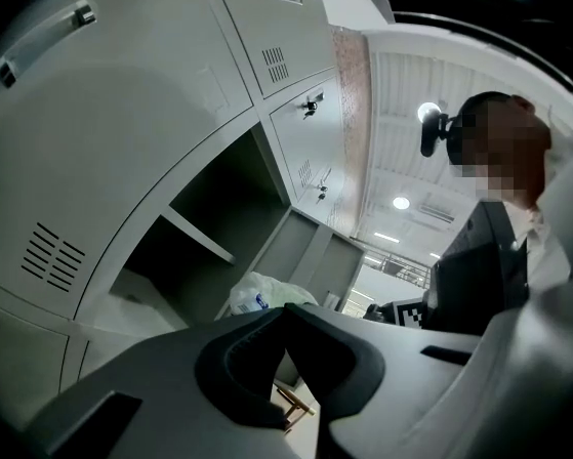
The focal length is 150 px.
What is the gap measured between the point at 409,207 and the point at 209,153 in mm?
5561

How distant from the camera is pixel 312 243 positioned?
415 mm

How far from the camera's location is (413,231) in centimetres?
453.0

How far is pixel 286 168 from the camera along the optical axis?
1.223 ft

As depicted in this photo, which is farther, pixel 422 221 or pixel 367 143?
pixel 422 221

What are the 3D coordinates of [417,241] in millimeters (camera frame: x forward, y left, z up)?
(4662, -4773, -406)

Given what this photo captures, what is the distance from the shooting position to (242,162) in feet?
1.29

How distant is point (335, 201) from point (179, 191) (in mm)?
786

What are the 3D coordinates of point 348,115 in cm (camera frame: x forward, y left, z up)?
(171.7, -82.0, 152.2)

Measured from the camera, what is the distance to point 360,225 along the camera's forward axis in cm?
583.1

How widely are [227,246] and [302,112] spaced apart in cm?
42.8

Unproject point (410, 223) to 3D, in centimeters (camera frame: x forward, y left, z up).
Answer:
(443.4, -418.4, 20.8)

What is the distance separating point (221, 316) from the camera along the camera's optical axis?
340 mm

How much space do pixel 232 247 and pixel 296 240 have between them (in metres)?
0.19

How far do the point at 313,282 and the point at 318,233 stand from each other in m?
0.14

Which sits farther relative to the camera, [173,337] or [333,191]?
[333,191]

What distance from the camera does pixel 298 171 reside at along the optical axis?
0.43 m

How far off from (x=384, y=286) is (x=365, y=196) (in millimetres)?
2996

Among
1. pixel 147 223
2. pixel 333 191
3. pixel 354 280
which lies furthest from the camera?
pixel 333 191

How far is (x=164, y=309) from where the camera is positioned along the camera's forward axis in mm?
298

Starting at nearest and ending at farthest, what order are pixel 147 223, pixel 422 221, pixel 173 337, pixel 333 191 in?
pixel 173 337 < pixel 147 223 < pixel 333 191 < pixel 422 221

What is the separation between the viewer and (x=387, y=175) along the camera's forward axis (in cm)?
387.9
